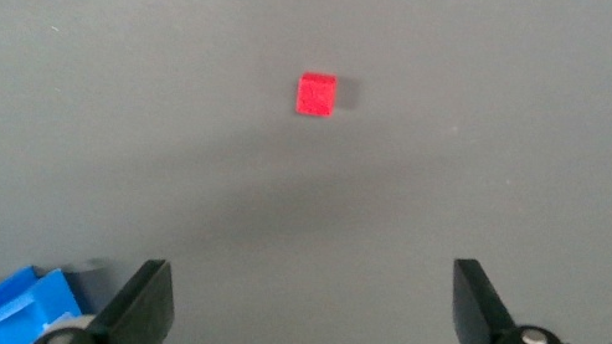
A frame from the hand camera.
Question: Determine the physical width of the red cube at x=315, y=87. Roughly is fine. Use a full sentence.
Answer: Measured across, the red cube at x=315, y=87 comes to 37 mm.

Question: If I'm looking through this camera, how far away is the red cube at x=315, y=87? Roughly is fine. Use a full sentence.
Answer: From where the picture was taken, the red cube at x=315, y=87 is about 496 mm away.

